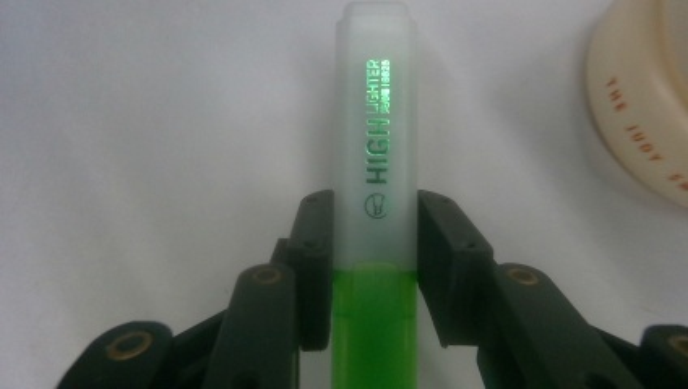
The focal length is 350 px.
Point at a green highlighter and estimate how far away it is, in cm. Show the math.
Location: (374, 331)
Endpoints: (336, 195), (416, 195)
Size in pixels = 416 - 336 = 80 px
True size ≈ 1.9 cm
Depth = focal length · true size / size in pixels = 350 · 1.9 / 80 = 8.3 cm
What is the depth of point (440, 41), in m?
0.14
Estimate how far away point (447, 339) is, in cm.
7.4
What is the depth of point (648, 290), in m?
0.13
